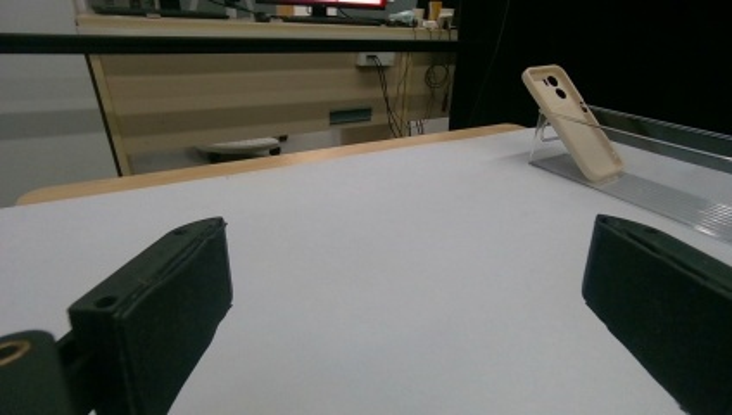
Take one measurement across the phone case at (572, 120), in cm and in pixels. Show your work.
Physical size ~ 17.3 cm
Edge pixels: (538, 68), (610, 177)
Apparent size = sqrt((610 - 538)**2 + (177 - 68)**2) = 131 px
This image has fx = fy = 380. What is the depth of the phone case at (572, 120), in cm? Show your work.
Depth = focal length * physical size / apparent size = 380 * 17.3 / 131 = 50.2 cm
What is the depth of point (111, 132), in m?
1.22
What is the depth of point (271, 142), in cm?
211.6
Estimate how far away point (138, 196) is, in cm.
36.6
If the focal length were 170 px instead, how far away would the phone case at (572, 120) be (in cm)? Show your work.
Depth = focal length * physical size / apparent size = 170 * 17.3 / 131 = 22.5 cm
